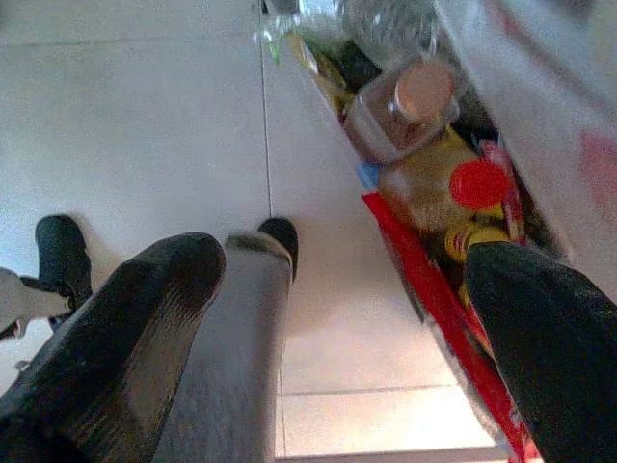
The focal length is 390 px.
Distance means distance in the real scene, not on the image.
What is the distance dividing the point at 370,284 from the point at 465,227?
0.366m

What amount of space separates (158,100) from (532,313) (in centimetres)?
63.9

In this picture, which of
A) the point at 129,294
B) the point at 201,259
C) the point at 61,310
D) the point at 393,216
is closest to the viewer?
the point at 129,294

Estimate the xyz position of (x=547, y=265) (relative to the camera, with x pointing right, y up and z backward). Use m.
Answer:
(0.048, -0.008, -0.079)

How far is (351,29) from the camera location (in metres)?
0.388

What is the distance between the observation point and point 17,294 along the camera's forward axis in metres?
0.476

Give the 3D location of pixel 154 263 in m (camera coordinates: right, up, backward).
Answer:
(-0.030, -0.007, -0.075)

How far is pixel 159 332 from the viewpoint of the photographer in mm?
68

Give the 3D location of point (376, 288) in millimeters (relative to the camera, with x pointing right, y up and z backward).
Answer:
(111, -101, -640)

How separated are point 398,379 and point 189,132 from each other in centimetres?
52.9

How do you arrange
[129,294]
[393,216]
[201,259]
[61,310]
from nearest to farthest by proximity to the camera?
[129,294], [201,259], [393,216], [61,310]

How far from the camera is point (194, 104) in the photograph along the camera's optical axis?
61.0 centimetres

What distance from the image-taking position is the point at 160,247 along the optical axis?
86mm

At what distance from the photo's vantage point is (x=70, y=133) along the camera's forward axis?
0.611m

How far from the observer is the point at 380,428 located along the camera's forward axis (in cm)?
66.0

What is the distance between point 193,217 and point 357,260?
273 millimetres

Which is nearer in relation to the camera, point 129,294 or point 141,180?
point 129,294

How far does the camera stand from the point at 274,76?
1.984 feet

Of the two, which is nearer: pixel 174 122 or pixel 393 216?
pixel 393 216

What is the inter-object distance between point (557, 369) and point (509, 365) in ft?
0.056

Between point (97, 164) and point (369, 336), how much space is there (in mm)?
520

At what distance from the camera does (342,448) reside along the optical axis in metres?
0.668

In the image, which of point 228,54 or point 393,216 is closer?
point 393,216
